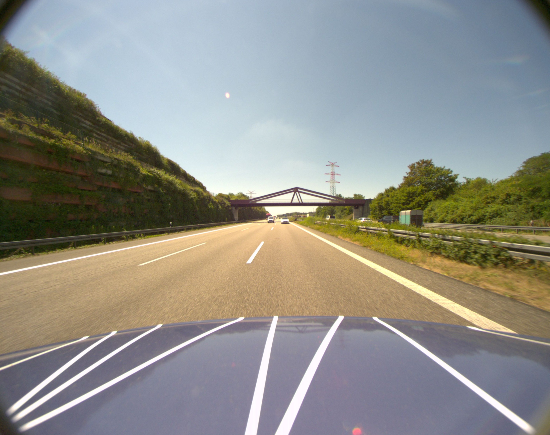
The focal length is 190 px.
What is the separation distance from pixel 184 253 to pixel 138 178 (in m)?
17.8

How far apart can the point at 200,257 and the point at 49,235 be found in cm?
1226

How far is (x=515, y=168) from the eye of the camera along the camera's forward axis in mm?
30817

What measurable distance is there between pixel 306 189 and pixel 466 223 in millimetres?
41460

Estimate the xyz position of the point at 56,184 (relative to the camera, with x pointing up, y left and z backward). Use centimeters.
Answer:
(246, 1549, -1365)

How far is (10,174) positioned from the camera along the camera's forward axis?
37.2 feet

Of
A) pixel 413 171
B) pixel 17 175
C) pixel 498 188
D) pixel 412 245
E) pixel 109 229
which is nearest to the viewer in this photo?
pixel 412 245

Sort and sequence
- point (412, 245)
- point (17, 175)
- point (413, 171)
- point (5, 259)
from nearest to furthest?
point (412, 245) < point (5, 259) < point (17, 175) < point (413, 171)

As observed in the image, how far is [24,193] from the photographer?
11.9m

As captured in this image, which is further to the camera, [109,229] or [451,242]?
[109,229]

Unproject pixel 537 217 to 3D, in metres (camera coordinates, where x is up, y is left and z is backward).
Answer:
(0.26, -29.07, -21.50)

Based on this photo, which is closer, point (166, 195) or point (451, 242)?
point (451, 242)

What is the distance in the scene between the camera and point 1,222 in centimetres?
1050

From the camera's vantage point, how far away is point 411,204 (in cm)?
4132

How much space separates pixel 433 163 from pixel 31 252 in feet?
210

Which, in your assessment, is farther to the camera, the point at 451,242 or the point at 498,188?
the point at 498,188

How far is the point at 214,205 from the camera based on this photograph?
46.1 m

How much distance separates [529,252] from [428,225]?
24.0 m

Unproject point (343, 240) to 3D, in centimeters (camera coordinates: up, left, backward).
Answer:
(-138, -437, -1255)

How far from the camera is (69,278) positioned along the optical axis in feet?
19.1

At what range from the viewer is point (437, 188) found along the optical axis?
41.6m

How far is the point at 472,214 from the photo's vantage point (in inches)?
1052

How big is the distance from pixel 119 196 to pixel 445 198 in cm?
5504
